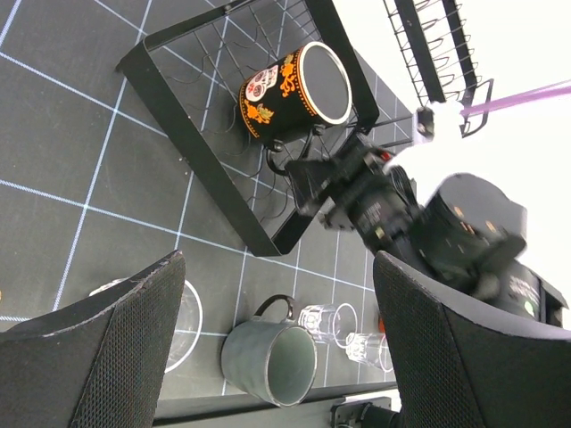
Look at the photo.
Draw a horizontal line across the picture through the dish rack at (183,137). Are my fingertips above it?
No.
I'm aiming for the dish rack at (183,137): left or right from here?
Left.
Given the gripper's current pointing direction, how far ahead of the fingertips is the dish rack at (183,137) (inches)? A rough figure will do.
9 inches.
